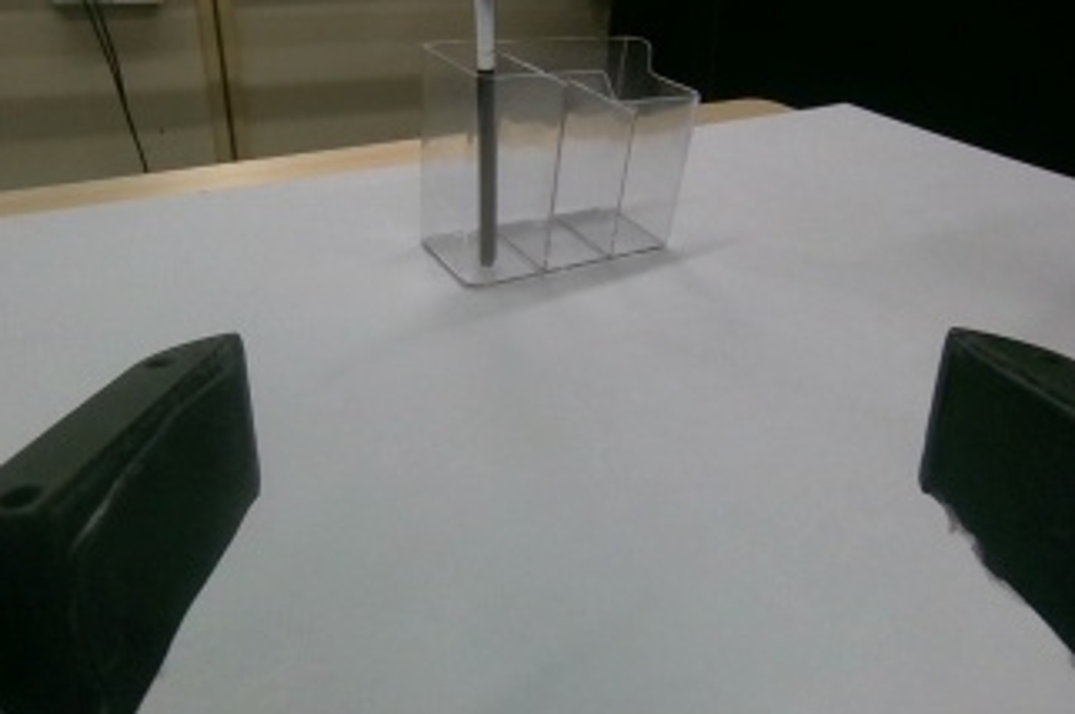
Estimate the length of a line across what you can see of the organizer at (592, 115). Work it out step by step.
Actual size ≈ 13.1 cm
Opposite edges: (420, 164), (681, 159)
Size in pixels = √((681 - 420)² + (164 - 159)²) = 261 px
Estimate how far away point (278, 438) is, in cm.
24.7
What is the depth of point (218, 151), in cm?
143.7
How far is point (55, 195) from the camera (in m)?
0.45
